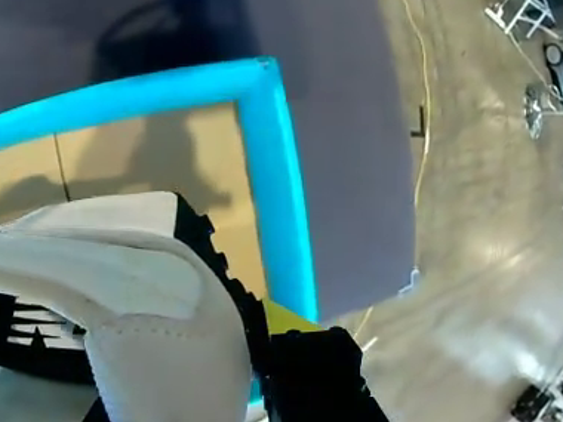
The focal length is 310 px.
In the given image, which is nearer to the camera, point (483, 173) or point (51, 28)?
point (51, 28)

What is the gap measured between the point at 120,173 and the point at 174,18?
19.0cm

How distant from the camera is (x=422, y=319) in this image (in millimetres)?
1662

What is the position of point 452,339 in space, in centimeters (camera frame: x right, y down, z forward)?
(123.0, 92.2, 184.8)

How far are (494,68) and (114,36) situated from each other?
6.786 feet

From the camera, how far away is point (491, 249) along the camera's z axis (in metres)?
1.770

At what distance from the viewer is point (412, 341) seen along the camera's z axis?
1.684 metres

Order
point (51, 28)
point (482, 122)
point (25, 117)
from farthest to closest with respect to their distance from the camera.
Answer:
point (482, 122) → point (51, 28) → point (25, 117)

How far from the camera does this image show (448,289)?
1.680 metres

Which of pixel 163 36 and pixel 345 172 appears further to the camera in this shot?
pixel 345 172

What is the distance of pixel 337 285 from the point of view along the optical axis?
0.428m

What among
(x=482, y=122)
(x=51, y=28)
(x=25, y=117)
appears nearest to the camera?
(x=25, y=117)

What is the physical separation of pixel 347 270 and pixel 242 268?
0.494ft

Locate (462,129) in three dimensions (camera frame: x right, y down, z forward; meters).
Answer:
(0.998, -0.405, 1.453)

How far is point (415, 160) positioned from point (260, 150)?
4.219 ft

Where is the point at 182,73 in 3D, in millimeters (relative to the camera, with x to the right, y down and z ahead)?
(-64, -92, 187)

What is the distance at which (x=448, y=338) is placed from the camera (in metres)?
1.822

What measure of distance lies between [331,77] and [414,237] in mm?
269

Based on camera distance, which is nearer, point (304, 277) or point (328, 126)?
point (304, 277)

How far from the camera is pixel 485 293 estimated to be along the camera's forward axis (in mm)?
1870

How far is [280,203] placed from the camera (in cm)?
26.2

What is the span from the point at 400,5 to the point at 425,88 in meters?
0.423

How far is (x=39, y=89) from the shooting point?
0.848 ft
